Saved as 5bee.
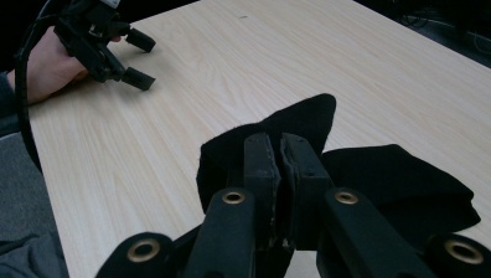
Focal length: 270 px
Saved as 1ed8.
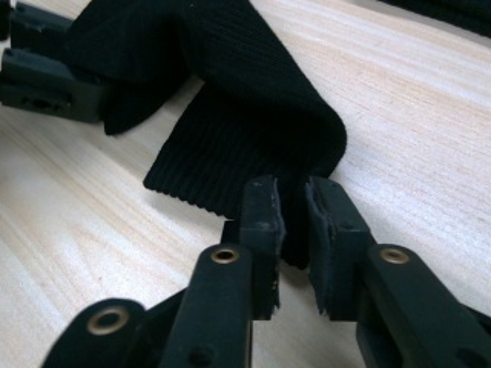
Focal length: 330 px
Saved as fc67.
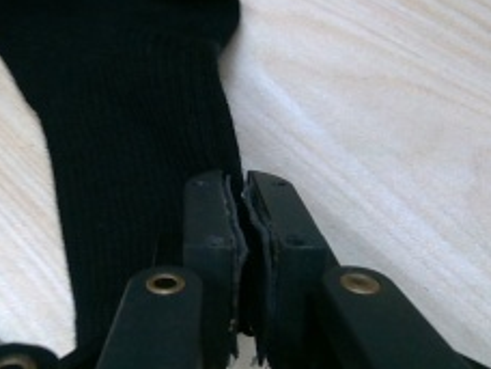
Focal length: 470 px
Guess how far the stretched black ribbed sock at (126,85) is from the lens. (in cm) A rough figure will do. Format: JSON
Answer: {"estimate_cm": 16}
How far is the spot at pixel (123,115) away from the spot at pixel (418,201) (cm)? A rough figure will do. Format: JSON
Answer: {"estimate_cm": 10}
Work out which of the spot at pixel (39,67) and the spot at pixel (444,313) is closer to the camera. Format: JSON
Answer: {"estimate": "spot at pixel (444,313)"}
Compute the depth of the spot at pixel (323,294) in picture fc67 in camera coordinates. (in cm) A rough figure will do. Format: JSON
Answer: {"estimate_cm": 7}
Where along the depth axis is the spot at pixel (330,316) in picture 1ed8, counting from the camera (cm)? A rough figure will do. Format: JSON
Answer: {"estimate_cm": 7}
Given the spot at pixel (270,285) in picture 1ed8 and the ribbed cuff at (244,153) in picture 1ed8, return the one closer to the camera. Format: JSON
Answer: {"estimate": "spot at pixel (270,285) in picture 1ed8"}
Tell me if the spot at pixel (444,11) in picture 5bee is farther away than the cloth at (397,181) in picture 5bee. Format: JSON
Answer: {"estimate": true}
